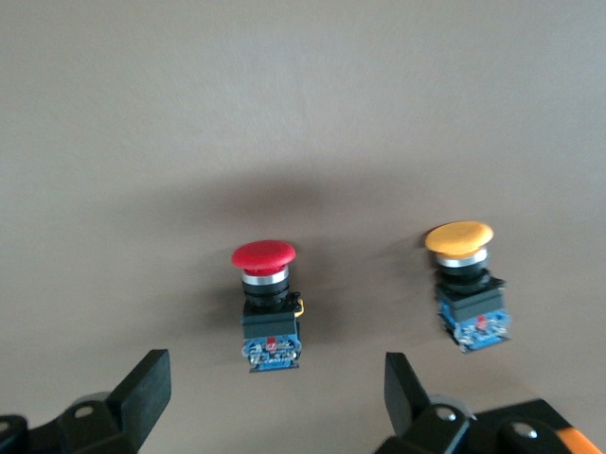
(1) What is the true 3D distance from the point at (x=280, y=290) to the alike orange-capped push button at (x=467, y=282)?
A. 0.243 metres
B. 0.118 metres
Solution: B
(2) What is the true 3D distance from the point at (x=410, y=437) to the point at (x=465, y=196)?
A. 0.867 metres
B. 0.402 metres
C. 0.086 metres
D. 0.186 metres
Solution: D
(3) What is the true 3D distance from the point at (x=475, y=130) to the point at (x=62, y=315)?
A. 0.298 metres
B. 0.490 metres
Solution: A
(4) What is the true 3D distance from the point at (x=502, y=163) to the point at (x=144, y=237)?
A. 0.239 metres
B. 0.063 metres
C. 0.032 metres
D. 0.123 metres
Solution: A
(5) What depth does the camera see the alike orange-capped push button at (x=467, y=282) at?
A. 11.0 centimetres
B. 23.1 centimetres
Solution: B
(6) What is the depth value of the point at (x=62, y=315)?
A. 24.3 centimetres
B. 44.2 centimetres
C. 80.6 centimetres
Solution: A
